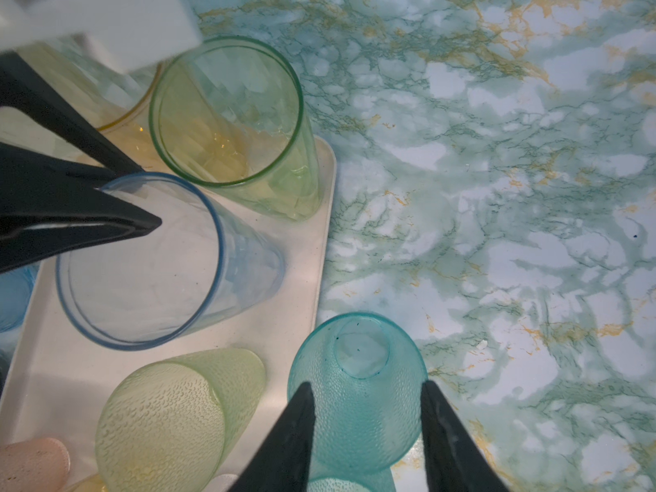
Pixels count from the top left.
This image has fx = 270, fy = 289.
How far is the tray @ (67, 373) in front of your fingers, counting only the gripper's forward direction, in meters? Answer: Around 0.114 meters
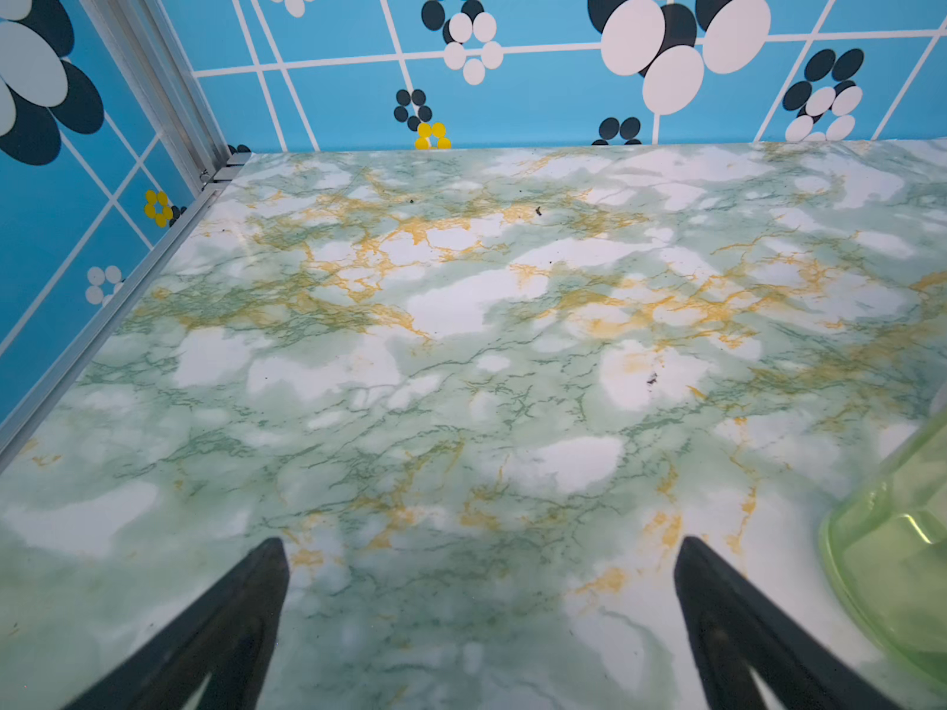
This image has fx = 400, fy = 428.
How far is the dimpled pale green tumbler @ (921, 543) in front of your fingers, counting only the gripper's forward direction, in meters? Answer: Around 0.022 meters
